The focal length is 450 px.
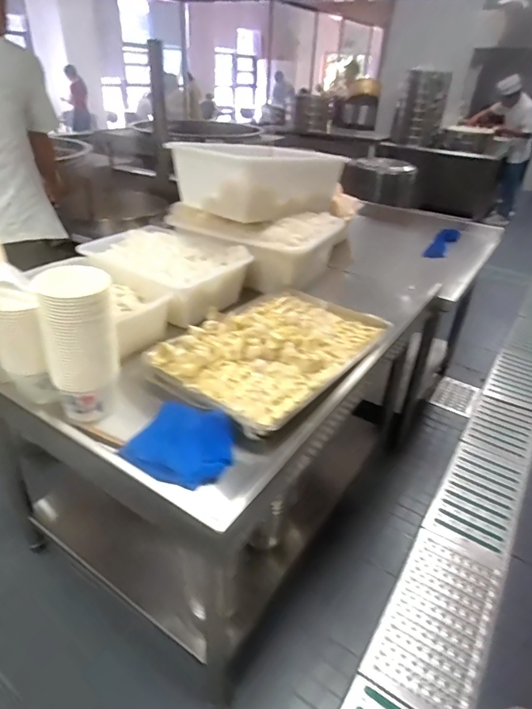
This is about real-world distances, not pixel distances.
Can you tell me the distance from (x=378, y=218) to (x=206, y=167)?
119.3cm

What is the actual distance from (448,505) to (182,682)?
43.76 inches

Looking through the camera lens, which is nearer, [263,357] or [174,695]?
[263,357]

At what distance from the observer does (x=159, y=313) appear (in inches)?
46.64

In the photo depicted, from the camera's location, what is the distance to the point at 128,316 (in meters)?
1.145

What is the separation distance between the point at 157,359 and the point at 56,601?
85.1 cm

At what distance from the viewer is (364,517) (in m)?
1.673

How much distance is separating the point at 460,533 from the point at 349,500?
1.367ft

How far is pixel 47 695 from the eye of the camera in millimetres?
1158

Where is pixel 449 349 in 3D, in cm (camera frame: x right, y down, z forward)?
(96.5, -2.7, 238.6)

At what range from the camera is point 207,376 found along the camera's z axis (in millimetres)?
1043

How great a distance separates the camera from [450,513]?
1.726 metres

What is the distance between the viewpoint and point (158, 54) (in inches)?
81.15

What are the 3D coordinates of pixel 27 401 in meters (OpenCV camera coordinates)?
(-0.507, 0.100, 0.962)

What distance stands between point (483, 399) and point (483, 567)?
117.2cm

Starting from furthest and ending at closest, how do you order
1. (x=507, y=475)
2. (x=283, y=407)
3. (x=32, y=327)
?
(x=507, y=475), (x=283, y=407), (x=32, y=327)

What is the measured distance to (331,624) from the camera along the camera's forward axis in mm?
1364

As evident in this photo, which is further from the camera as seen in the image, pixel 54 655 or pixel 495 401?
pixel 495 401

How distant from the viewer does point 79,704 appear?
1.146m

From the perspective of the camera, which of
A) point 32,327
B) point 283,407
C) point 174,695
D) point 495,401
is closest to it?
point 32,327

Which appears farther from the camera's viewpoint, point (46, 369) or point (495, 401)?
point (495, 401)

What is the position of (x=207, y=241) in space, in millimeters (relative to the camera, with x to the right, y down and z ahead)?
(-175, -335, 1345)

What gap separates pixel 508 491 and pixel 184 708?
4.564 feet
